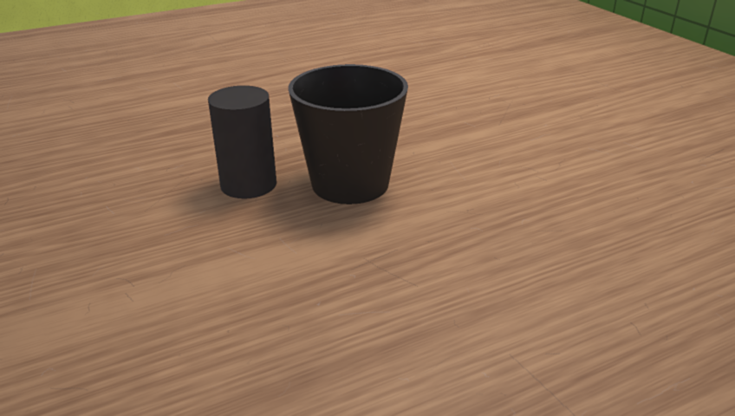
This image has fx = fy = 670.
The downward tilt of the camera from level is 33 deg.
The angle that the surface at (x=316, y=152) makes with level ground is 81 deg.
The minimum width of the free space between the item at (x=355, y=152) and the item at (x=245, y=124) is 1.5 cm.
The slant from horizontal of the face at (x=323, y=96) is 80 deg.
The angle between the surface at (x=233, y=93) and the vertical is 90 deg.
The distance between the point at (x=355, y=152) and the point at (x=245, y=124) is 7.5 cm.
